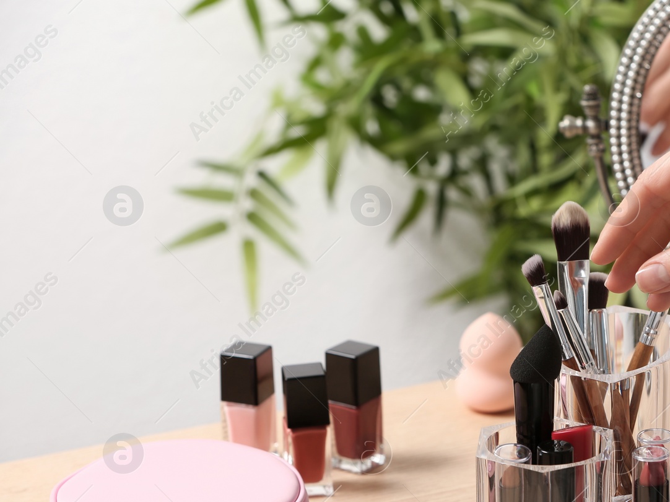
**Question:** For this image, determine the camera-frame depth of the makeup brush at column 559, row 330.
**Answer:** 27.3 in

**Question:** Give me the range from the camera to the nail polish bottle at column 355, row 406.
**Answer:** 30.4 in

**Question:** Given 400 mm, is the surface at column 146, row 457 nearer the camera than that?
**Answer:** nope

